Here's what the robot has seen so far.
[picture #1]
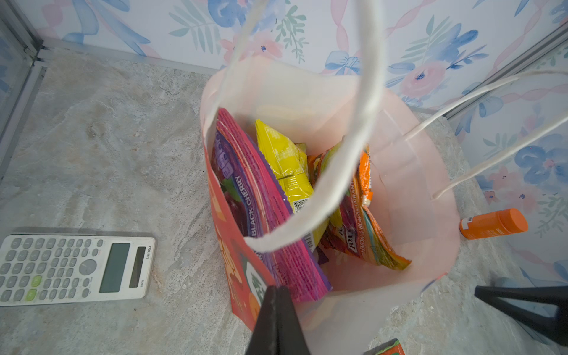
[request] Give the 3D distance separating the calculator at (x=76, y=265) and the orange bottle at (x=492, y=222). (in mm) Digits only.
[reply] 810
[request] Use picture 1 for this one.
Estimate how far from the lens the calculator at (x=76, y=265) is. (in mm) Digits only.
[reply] 262
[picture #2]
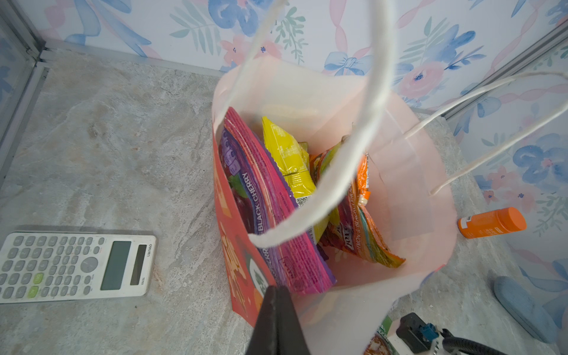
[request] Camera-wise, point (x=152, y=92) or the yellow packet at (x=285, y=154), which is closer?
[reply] yellow packet at (x=285, y=154)
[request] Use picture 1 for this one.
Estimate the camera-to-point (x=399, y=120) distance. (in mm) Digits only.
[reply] 194
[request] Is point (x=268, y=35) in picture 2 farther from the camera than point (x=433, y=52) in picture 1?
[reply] No.
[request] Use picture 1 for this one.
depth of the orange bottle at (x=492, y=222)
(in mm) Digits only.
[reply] 478
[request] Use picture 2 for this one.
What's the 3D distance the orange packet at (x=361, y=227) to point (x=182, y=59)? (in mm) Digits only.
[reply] 515
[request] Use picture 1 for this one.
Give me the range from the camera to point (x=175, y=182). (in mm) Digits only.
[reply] 354
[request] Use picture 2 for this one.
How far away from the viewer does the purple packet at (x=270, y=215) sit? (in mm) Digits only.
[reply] 131
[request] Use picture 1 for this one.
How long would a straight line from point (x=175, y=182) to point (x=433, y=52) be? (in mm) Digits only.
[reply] 714
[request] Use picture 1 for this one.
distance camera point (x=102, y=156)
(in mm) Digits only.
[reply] 333
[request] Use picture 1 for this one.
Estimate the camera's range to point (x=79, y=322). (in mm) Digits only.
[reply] 254
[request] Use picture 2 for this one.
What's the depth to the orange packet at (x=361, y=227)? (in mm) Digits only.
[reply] 194
